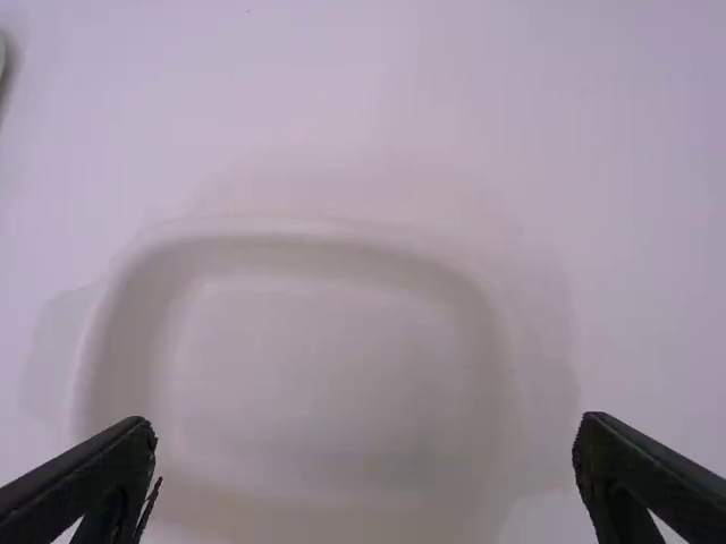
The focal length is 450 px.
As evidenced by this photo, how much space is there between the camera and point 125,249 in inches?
8.05

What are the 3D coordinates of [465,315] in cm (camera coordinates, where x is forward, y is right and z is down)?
(21.3, 4.8, 1.8)

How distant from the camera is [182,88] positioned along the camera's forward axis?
10.65 inches

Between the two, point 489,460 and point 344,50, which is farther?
point 344,50

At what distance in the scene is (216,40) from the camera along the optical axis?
27.8 cm

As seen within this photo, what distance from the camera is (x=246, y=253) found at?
0.221 meters

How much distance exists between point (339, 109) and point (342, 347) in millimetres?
139

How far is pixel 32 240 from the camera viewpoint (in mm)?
253

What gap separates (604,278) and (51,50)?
0.361 metres

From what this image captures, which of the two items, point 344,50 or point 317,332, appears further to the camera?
point 344,50

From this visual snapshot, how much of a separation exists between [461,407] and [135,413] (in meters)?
0.158

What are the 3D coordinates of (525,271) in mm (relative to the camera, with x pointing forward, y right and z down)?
(233, 85, -3)

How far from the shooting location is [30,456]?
0.741 ft

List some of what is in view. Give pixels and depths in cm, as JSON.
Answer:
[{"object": "white empty dish", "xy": [329, 351], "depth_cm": 22.6}]

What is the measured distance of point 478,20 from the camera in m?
0.271

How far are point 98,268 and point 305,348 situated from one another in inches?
5.03

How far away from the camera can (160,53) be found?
27.8 centimetres

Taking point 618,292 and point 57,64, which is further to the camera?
point 57,64
